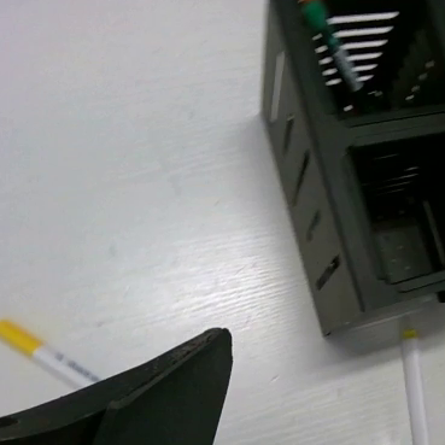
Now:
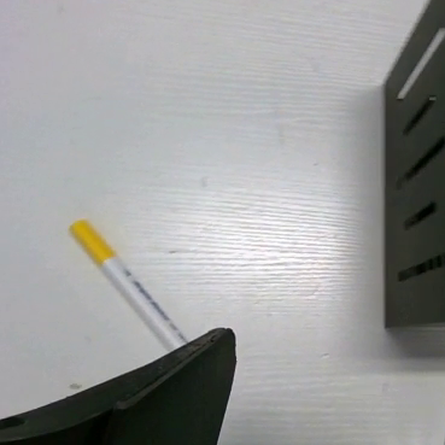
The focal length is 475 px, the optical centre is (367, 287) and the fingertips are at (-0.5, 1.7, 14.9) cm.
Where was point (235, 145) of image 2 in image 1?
[133, 208]
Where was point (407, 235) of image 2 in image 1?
[311, 246]
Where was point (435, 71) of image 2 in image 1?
[286, 91]
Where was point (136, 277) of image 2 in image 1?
[70, 358]
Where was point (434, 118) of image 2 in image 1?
[298, 134]
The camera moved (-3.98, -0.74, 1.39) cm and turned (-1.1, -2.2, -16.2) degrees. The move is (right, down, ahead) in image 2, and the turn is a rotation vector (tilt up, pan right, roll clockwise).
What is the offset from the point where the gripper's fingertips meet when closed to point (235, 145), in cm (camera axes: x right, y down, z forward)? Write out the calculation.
Match in image 1: (133, 208)
Lens distortion: small
Corrected for the turn = (133, 208) rotated by (1.1, 2.2, 16.2) degrees = (186, 141)
Shift in x = 186 - 235 = -49 px
Pixels from centre = 186 - 367 = -181 px
Depth = (focal length · move right - pixels from centre · move ahead) / shift = (475 · (-3.98) - (-181) · 1.39) / (-49) = (-1890.5 - (-251.59)) / (-49) = -1638.91 / (-49) = 33.4 cm
Right of the camera = (x - centre x) · depth / focal length = (235 - 367) · 33.4 / 475 = -9.3 cm
Down from the camera = (y - centre y) · depth / focal length = (145 - 287) · 33.4 / 475 = -10.0 cm
From the fingertips = (right, down, depth) - fingertips = (-9.3, -10.0, 33.4) - (-0.5, 1.7, 14.9) = (-8.8, -11.7, 18.5) cm
Between the fingers? no
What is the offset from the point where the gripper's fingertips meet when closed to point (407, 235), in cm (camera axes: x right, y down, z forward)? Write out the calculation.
Match in image 1: (311, 246)
Lens distortion: small
Corrected for the turn = (311, 246) rotated by (1.1, 2.2, 16.2) degrees = (344, 226)
Shift in x = 344 - 407 = -63 px
Pixels from centre = 344 - 367 = -23 px
Depth = (focal length · move right - pixels from centre · move ahead) / shift = (475 · (-3.98) - (-23) · 1.39) / (-63) = (-1890.5 - (-31.97)) / (-63) = -1858.53 / (-63) = 29.5 cm
Right of the camera = (x - centre x) · depth / focal length = (407 - 367) · 29.5 / 475 = 2.5 cm
Down from the camera = (y - centre y) · depth / focal length = (235 - 287) · 29.5 / 475 = -3.2 cm
From the fingertips = (right, down, depth) - fingertips = (2.5, -3.2, 29.5) - (-0.5, 1.7, 14.9) = (3.0, -4.9, 14.6) cm
Between the fingers? no
